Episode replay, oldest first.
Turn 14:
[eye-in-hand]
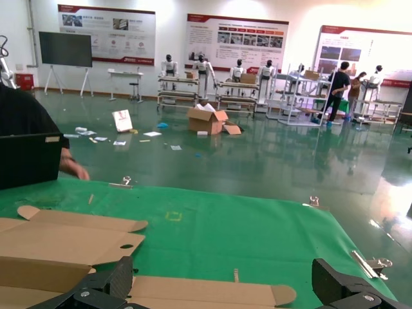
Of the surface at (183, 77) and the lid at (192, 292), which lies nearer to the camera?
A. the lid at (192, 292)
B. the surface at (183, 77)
A. the lid at (192, 292)

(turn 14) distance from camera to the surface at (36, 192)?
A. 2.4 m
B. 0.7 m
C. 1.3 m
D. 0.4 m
B. 0.7 m

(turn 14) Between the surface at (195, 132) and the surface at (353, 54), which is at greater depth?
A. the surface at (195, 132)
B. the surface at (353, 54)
B. the surface at (353, 54)

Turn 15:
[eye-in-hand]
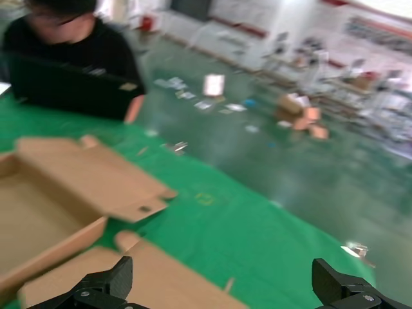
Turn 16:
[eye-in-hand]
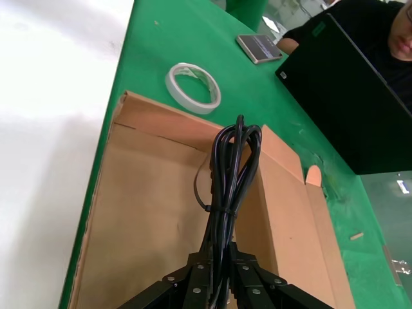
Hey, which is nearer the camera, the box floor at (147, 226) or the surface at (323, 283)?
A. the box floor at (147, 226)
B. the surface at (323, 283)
A. the box floor at (147, 226)

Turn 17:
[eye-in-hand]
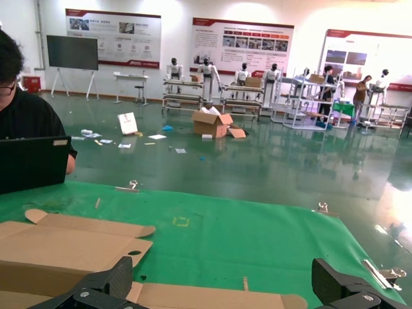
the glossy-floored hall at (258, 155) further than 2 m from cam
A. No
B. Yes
B. Yes

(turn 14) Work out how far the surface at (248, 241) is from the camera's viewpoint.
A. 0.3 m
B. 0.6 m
B. 0.6 m

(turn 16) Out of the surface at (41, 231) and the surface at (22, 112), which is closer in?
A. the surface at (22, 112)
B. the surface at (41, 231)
B. the surface at (41, 231)

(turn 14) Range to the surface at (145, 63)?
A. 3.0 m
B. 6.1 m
B. 6.1 m

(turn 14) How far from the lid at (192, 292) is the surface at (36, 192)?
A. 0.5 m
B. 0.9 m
A. 0.5 m

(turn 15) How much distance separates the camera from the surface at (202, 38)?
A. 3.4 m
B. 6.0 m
B. 6.0 m

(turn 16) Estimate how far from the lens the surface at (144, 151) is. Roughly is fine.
0.3 m

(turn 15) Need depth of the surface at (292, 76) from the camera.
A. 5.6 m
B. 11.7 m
A. 5.6 m

